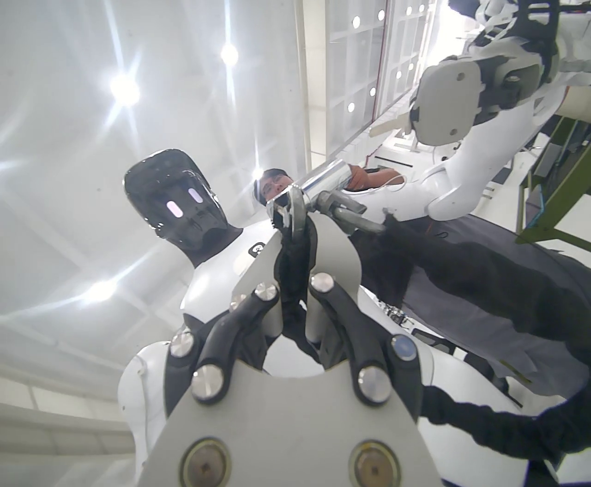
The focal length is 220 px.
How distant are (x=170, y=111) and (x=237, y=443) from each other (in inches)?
153.85

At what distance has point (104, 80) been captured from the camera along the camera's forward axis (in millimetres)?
2399

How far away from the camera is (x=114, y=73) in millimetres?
2444

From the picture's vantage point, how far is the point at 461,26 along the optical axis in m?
4.24

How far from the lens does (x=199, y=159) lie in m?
3.60

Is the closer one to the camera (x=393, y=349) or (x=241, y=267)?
(x=393, y=349)

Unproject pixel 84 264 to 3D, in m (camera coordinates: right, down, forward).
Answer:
(-3.072, 0.416, 3.054)

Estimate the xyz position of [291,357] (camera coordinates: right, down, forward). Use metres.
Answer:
(-0.005, 0.188, 0.338)

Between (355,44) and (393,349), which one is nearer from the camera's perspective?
(393,349)

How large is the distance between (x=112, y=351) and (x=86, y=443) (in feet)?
4.68

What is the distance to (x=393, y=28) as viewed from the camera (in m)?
4.96

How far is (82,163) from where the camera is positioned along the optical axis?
2601 millimetres

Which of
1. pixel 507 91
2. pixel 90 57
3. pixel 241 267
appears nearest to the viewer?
pixel 507 91

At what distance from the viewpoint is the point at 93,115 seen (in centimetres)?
247.5

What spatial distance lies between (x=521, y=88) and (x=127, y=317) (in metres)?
5.10

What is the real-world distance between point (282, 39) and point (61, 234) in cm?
447.8

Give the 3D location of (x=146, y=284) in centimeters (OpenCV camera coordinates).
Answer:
(-264.4, 87.9, 384.5)

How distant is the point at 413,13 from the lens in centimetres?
493.5

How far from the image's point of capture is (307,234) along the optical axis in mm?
108

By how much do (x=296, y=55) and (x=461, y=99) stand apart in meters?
4.89

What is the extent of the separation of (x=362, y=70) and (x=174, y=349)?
6.60m

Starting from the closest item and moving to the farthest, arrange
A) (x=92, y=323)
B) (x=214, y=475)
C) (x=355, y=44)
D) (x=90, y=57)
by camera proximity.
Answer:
(x=214, y=475) < (x=90, y=57) < (x=92, y=323) < (x=355, y=44)

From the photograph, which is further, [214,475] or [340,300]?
[340,300]
